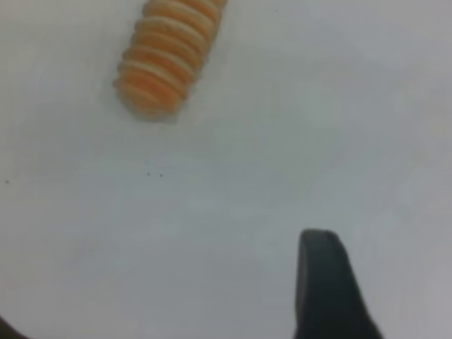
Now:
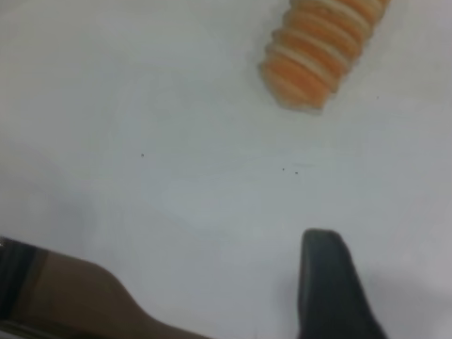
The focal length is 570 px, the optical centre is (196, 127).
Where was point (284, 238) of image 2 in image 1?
[157, 237]
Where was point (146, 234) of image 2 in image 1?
[17, 256]
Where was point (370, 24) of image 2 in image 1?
[207, 40]
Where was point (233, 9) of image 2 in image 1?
[85, 43]
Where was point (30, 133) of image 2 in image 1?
out of view
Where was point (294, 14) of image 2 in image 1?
[139, 34]
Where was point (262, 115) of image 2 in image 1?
[123, 129]
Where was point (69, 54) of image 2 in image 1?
out of view
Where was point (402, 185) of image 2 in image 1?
[255, 172]
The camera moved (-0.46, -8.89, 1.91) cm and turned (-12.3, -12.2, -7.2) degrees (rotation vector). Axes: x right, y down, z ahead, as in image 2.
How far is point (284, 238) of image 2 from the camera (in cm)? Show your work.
Match in image 1: (157, 237)
Lens distortion: small
Corrected for the turn = (157, 237) rotated by (12.3, 12.2, 7.2) degrees = (273, 115)
Shift in y = 115 - 238 = -123 px
Pixels from centre = 115 - 127 = -12 px
Depth = (focal length · move down - pixels from centre · move ahead) / shift = (570 · (-8.89) - (-12) · 1.91) / (-123) = (-5067.3 - (-22.92)) / (-123) = -5044.38 / (-123) = 41.0 cm
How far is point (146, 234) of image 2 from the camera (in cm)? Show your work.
Match in image 1: (17, 256)
Lens distortion: small
Corrected for the turn = (17, 256) rotated by (12.3, 12.2, 7.2) degrees = (140, 114)
Shift in y = 114 - 234 = -120 px
Pixels from centre = 114 - 127 = -13 px
Depth = (focal length · move down - pixels from centre · move ahead) / shift = (570 · (-8.89) - (-13) · 1.91) / (-120) = (-5067.3 - (-24.83)) / (-120) = -5042.47 / (-120) = 42.0 cm
